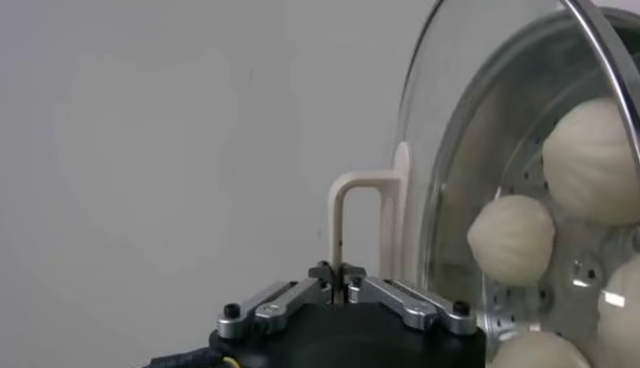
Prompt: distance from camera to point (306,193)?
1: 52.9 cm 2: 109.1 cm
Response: 1

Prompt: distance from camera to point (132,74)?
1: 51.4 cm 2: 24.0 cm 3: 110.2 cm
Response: 1

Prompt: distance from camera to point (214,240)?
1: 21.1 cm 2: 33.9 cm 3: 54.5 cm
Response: 3

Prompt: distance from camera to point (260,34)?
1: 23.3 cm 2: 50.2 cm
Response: 2

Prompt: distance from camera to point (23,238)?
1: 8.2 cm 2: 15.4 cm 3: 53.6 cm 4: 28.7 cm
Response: 3

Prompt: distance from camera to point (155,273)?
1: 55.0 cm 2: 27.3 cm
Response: 1

